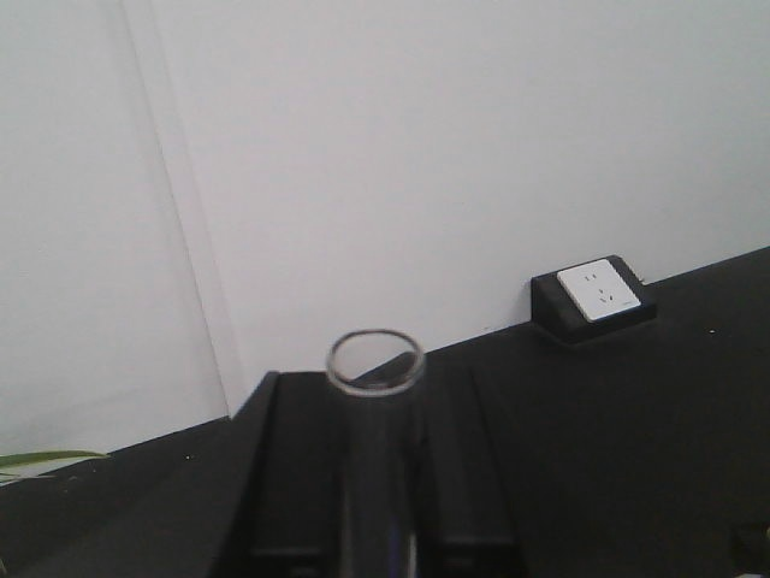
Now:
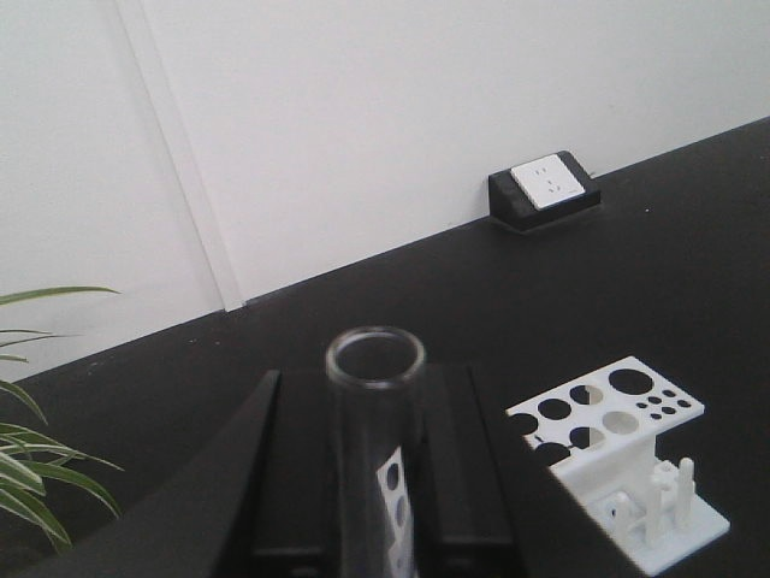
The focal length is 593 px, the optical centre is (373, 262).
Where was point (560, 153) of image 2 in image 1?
[610, 258]
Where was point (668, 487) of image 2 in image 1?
out of view
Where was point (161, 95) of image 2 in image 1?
[181, 178]
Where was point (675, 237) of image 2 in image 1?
[751, 369]
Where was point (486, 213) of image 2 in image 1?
[528, 319]
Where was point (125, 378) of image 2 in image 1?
[106, 502]
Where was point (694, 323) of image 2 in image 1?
out of view
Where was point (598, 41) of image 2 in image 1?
[656, 142]
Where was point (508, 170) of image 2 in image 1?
[553, 273]
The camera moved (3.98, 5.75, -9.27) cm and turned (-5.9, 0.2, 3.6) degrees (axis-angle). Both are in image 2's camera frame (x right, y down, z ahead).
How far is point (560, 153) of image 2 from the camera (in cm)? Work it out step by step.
Match in image 1: (610, 258)
Lens distortion: small
Without the rotation = (610, 258) rotated by (5.9, -0.2, -3.6) degrees = (607, 182)
Disparity in x = 607 - 560 = 47 px
Pixels from centre = 607 - 373 = 234 px
Depth = (focal length × move right - pixels from centre × move ahead) / disparity = (593 × 3.98 - 234 × (-9.27)) / 47 = (2360.14 - (-2169.18)) / 47 = 4529.32 / 47 = 96.4 cm
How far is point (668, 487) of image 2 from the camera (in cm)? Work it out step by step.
Match in image 1: out of view, so can't triangulate
Depth by eye ≈ 44.9 cm
